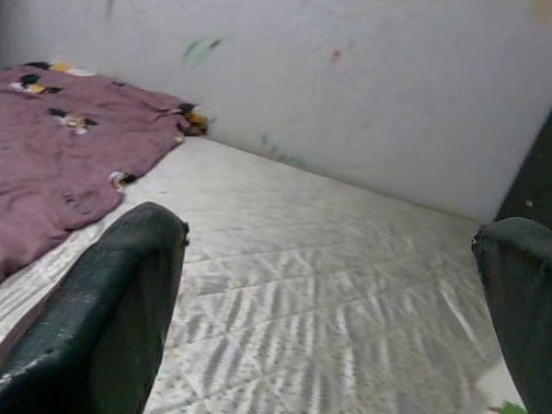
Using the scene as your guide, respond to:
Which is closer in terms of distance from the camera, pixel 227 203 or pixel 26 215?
pixel 26 215

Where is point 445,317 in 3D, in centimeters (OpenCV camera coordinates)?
(35.7, 23.2, 92.5)

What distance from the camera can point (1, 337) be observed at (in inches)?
22.70

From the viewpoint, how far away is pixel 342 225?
1201 mm

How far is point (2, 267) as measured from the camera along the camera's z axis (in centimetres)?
65.9

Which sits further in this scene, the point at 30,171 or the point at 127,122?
the point at 127,122

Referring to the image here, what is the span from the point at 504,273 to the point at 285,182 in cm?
127.8

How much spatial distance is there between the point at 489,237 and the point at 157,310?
70mm

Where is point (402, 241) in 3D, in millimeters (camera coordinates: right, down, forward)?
(348, 95, 1215)

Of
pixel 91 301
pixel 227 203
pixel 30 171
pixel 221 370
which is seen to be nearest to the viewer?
pixel 91 301

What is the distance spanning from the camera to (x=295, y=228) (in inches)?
43.24

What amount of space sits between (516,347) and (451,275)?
111.1cm

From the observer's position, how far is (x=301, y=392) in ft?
2.054

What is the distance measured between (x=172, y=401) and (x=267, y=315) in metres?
0.239

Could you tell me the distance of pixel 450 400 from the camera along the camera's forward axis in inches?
27.63

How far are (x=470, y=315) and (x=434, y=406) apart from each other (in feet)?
1.121

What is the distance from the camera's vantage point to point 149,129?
1.352 metres

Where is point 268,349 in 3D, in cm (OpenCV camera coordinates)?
(-1.0, 22.0, 68.6)

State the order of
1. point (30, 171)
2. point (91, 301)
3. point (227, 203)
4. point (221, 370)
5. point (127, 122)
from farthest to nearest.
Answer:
point (127, 122) > point (227, 203) > point (30, 171) > point (221, 370) > point (91, 301)

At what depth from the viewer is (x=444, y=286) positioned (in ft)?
3.430

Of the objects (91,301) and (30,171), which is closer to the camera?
(91,301)

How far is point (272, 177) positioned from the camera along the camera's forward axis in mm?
1371

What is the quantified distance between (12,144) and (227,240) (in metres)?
0.533
